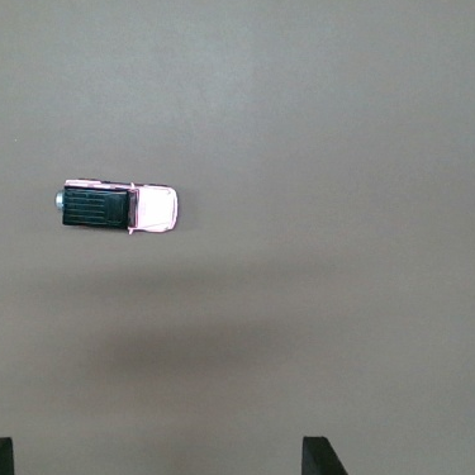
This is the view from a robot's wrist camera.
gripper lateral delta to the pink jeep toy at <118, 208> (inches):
left: 3
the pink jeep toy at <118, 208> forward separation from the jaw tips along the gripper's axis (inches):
14
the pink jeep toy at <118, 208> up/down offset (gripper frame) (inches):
up: 3
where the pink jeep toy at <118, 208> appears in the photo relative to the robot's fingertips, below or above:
above
